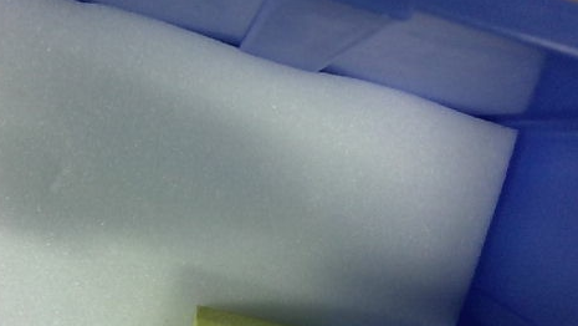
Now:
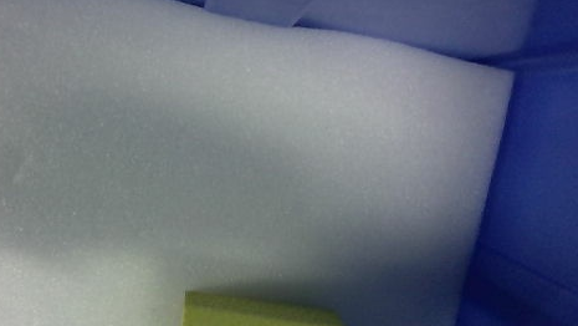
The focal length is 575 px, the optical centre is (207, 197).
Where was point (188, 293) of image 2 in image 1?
[200, 307]
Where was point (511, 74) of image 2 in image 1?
[514, 132]
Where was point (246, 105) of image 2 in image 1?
[269, 139]
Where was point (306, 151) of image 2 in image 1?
[320, 186]
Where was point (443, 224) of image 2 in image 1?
[441, 265]
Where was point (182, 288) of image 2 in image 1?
[194, 302]
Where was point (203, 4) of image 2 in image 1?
[239, 44]
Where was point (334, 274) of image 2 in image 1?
[337, 302]
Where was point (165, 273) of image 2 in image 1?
[181, 286]
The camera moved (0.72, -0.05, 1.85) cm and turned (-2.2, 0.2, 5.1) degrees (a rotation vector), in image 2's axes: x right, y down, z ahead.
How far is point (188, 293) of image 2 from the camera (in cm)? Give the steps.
Same point in image 1: (200, 307)
Lens distortion: small
Corrected for the turn = (200, 307) rotated by (2.2, -0.2, -5.1) degrees = (207, 285)
Shift in x = 207 − 188 = 19 px
Pixels from centre = 207 − 207 = 0 px
Depth = (focal length × move right − pixels from centre × move ahead) / shift = (575 × 0.72 − 0 × 1.85) / 19 = (414 − 0) / 19 = 414 / 19 = 21.8 cm
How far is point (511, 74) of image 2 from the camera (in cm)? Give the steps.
Same point in image 1: (514, 132)
Lens distortion: small
Corrected for the turn = (514, 132) rotated by (2.2, -0.2, -5.1) degrees = (505, 83)
Shift in y = 83 − 74 = 9 px, too small to triangulate
Depth ≈ 21.7 cm
